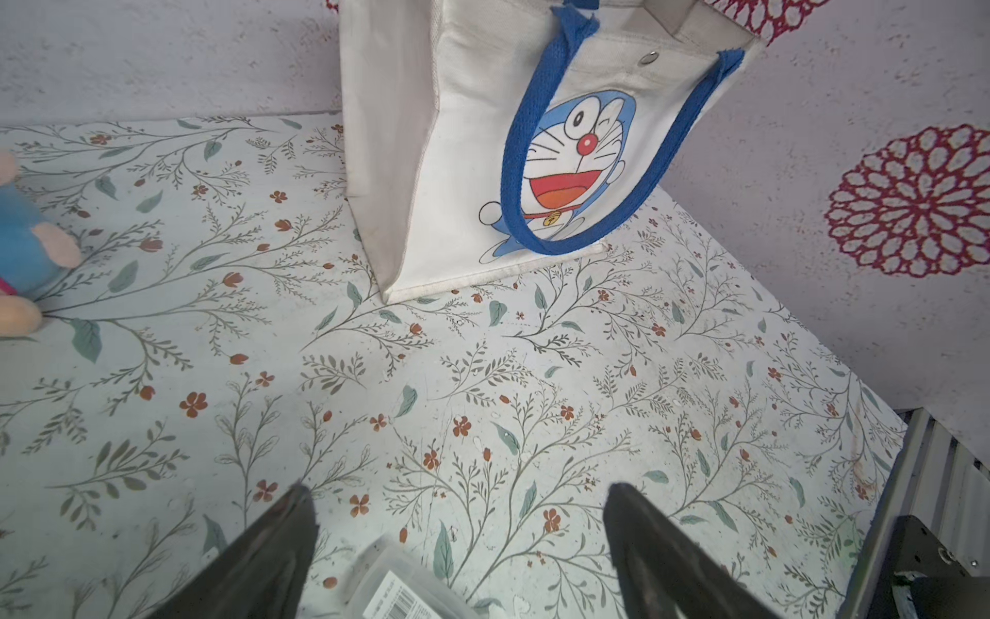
Input: If the image is given a quarter turn counterclockwise, would the blue strap handle at (579, 27) end up above or below the paper barcode label at (397, 596)?
Output: above
Input: Which way, left or right in the image, would the paper barcode label at (397, 596) be shoved if the blue strap handle at (579, 27) were pushed straight into it?
Output: left
